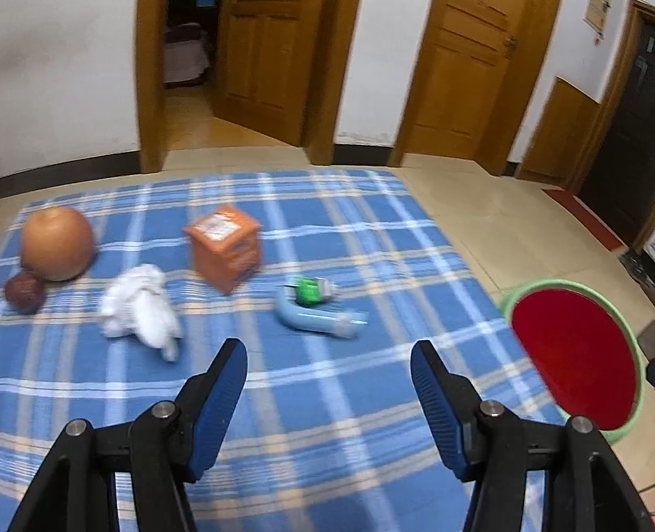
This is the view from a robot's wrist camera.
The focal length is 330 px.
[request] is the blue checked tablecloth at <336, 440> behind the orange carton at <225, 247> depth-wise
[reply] No
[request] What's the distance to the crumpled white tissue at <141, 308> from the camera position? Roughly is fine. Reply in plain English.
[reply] The depth is 18 centimeters.
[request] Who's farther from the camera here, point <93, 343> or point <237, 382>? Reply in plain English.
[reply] Probably point <93, 343>.
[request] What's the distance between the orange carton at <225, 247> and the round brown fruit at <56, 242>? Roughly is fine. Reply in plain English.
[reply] ~16 centimeters
